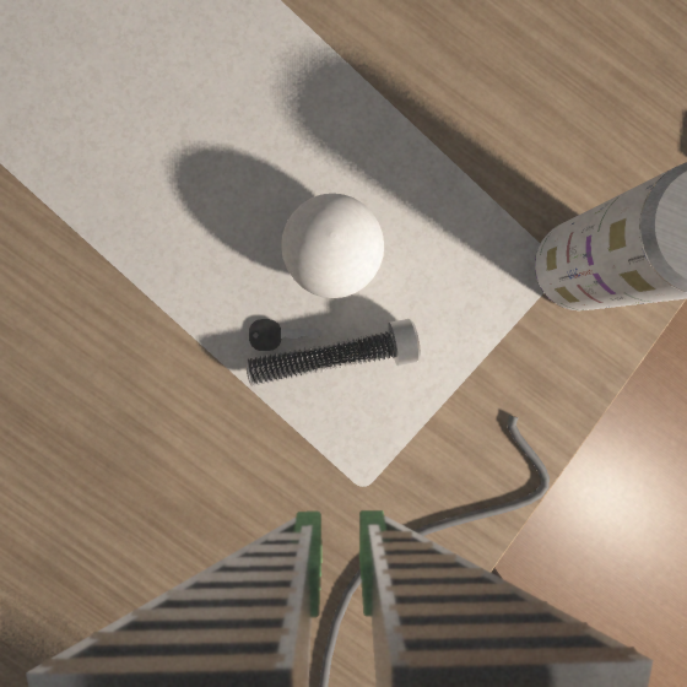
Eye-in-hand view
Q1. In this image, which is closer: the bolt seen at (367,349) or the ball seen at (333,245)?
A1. The ball

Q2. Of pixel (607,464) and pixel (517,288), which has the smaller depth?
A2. Pixel (517,288)

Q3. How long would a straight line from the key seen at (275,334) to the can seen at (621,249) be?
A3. 21.7 cm

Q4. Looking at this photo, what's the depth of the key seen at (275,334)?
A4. 32.9 cm

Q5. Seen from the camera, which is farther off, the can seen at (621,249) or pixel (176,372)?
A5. Pixel (176,372)

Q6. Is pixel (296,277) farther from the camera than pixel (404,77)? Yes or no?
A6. No

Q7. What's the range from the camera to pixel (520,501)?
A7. 33.4 cm

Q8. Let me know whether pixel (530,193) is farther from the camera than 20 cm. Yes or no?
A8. Yes

